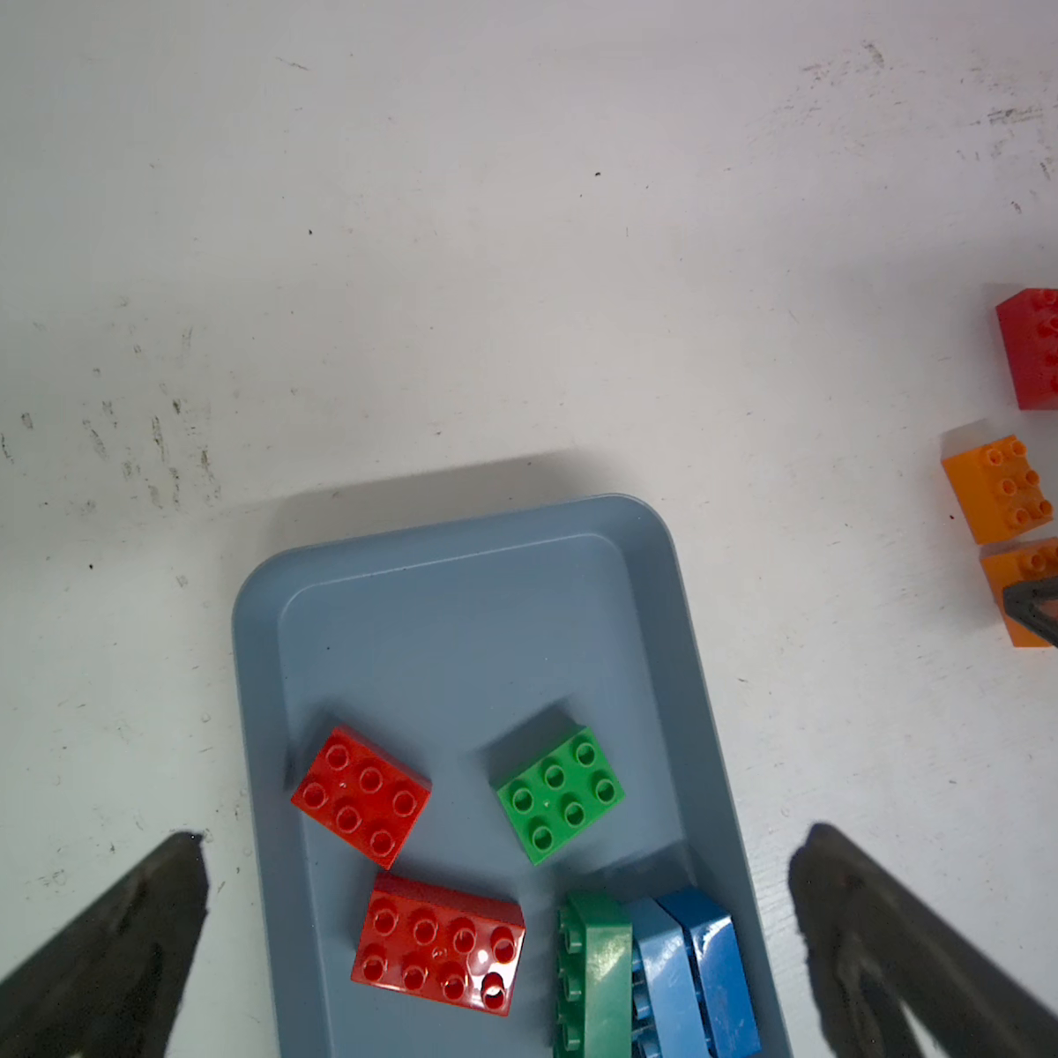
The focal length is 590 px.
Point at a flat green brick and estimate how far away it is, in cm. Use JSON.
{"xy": [560, 793], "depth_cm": 25.1}
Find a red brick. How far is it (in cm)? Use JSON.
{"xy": [1046, 347], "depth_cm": 34.2}
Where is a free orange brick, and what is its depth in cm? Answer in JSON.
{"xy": [997, 485], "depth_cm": 31.4}
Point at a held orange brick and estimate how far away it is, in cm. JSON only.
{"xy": [1024, 572], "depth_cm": 31.5}
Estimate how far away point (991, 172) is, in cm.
38.6
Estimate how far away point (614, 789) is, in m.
0.252
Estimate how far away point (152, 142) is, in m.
0.307
